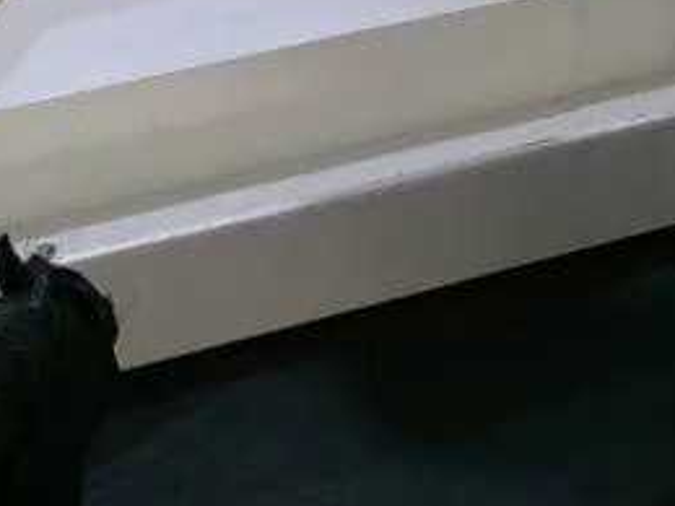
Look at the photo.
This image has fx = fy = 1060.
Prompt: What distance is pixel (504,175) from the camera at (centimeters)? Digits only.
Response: 18.1

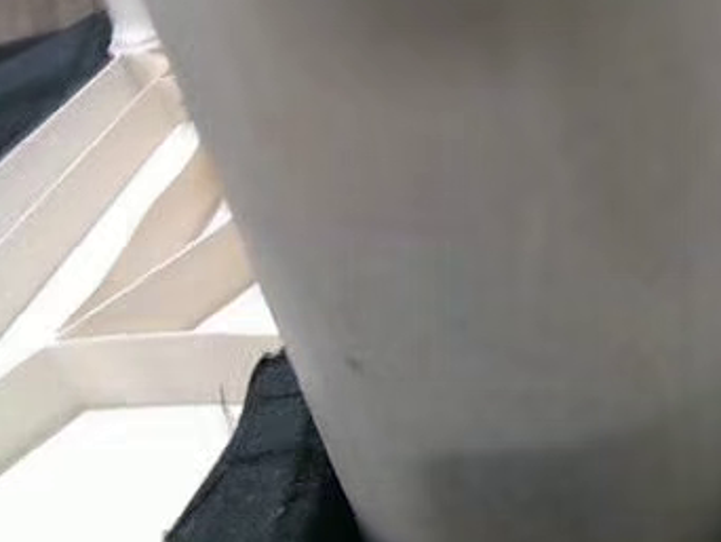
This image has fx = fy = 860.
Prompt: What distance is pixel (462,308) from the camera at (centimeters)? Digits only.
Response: 5.2

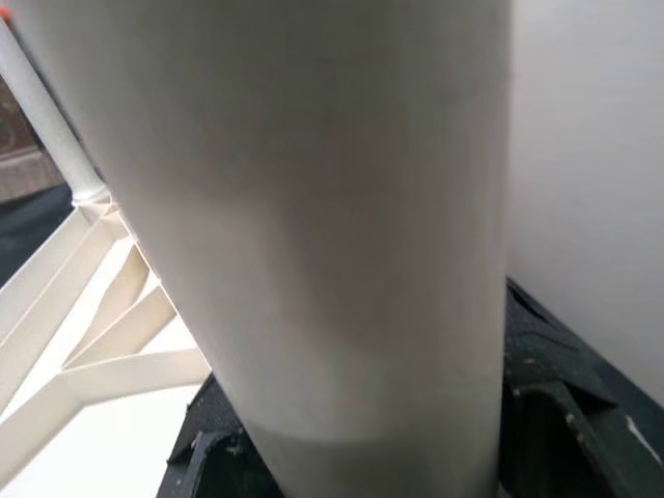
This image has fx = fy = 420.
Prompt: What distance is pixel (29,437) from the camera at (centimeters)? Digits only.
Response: 22.8

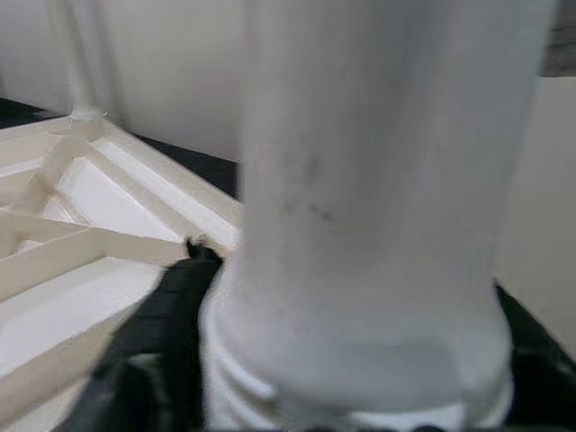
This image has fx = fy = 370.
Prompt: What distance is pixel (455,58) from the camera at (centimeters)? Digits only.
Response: 5.0

